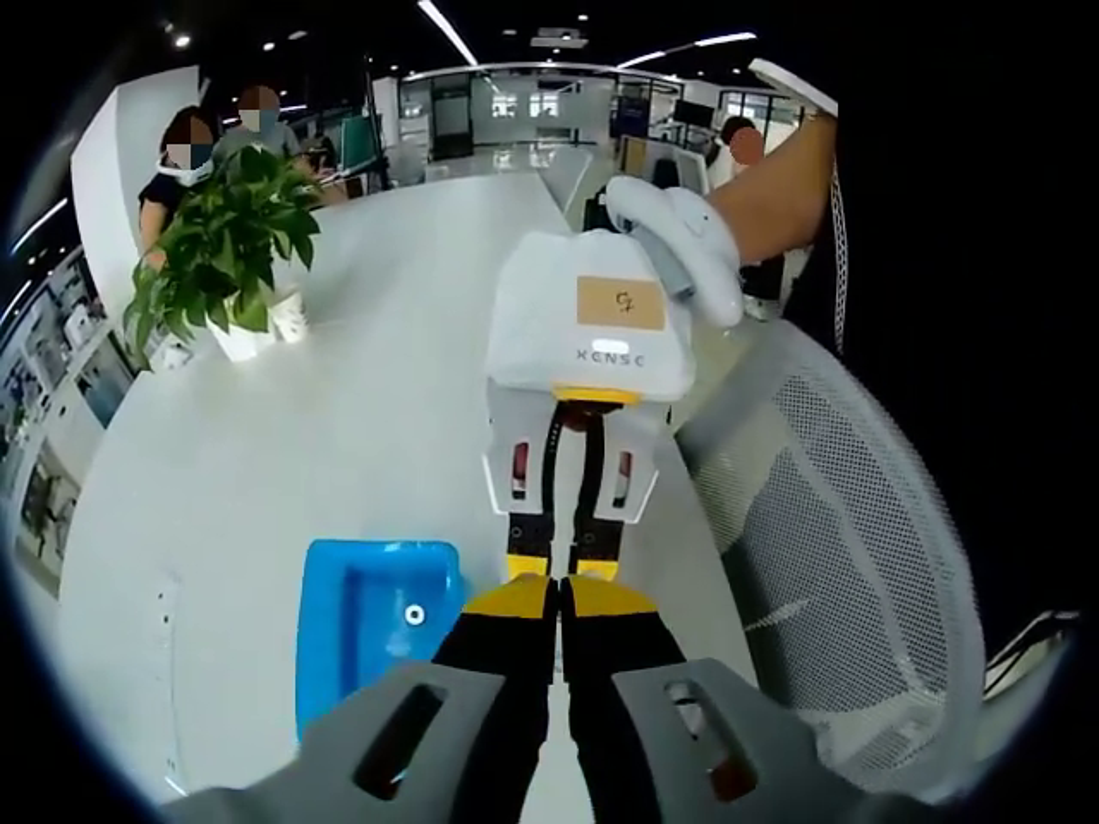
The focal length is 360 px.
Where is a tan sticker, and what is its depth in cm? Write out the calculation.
Location: (608, 301)
Edges: (577, 299), (663, 307)
Span in the image = sqrt((663 - 577)^2 + (307 - 299)^2) = 86 px
Physical span ≈ 2.5 cm
Depth = focal length * physical span / span in the image = 360 * 2.5 / 86 = 10.5 cm
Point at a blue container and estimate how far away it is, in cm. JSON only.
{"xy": [383, 601], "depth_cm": 23.7}
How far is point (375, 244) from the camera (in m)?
0.753
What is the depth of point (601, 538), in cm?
16.8
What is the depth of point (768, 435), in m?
0.288
